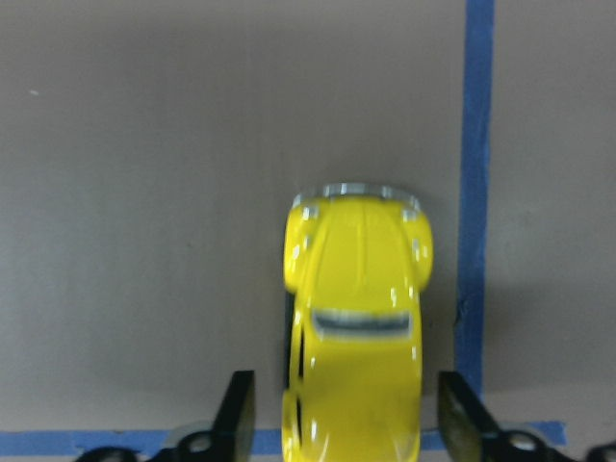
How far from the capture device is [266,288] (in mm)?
164

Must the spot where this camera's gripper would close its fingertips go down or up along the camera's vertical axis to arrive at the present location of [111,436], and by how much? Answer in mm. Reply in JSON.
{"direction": "down", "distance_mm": 19}

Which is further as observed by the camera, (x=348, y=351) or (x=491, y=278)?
(x=491, y=278)

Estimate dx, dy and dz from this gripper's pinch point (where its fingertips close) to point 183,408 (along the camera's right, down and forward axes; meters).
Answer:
(-0.060, 0.008, 0.006)

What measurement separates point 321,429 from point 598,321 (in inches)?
4.49

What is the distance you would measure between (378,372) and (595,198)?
0.348 feet

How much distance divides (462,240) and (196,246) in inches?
3.83

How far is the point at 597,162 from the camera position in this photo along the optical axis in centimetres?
16.4

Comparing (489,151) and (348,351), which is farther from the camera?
(489,151)

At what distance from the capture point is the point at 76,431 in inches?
6.54

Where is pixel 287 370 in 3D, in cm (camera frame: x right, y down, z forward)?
(-0.9, 5.1, 16.7)

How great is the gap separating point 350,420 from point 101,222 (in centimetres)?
10.9

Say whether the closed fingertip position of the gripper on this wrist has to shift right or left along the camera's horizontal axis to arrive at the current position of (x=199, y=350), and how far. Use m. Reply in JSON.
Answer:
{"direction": "left", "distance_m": 0.053}

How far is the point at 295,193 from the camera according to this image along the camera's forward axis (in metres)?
0.161

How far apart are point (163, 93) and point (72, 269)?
71 millimetres

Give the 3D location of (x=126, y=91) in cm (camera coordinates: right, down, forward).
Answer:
(-6.5, -4.9, 15.7)

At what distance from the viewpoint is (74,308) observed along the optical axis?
162 millimetres

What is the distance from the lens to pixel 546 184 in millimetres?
164

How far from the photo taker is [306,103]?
159 millimetres

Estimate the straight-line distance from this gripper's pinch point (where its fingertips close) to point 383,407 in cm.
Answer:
2.9

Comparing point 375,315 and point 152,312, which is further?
point 152,312

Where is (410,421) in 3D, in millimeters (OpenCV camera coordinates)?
(30, 57, 135)

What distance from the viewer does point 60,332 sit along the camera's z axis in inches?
6.41

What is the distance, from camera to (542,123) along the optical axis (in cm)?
16.2

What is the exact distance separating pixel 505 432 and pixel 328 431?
5.0cm
